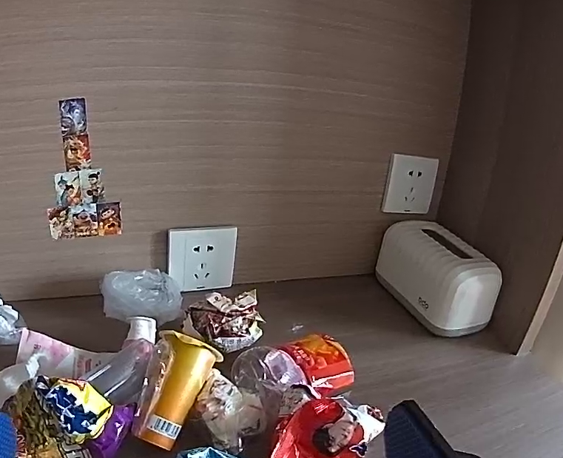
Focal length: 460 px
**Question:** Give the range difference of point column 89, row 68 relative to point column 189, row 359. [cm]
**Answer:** It's 8.5 centimetres farther away.

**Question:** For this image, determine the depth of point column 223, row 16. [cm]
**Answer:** 45.4 centimetres, roughly.

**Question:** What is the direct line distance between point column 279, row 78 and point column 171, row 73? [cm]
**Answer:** About 12.3 centimetres apart.

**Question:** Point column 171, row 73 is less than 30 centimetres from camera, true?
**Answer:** no

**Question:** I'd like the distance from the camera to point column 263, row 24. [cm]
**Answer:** About 47.4 centimetres.

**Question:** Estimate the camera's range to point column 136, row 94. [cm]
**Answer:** Close to 45.2 centimetres.

